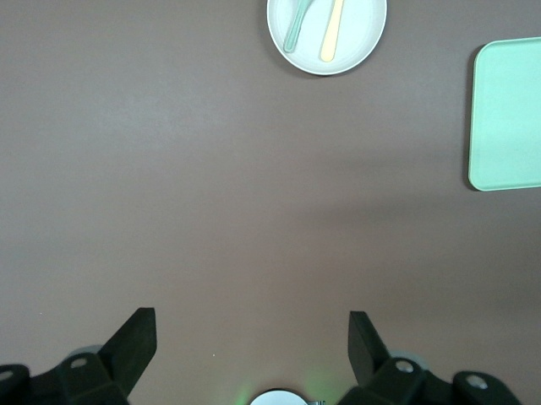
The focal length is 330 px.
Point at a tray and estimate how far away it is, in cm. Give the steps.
Location: (508, 113)
Edges: (504, 40), (504, 190)
Size in the image = 190 − 40 = 150 px
Actual size ≈ 27.1 cm
Depth = focal length × actual size / size in the image = 330 × 27.1 / 150 = 59.6 cm
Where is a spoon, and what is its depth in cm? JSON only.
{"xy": [294, 30], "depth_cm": 56.0}
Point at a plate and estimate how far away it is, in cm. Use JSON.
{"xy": [359, 34], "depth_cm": 56.6}
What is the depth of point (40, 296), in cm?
67.3
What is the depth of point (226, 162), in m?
0.616
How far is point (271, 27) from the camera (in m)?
0.555
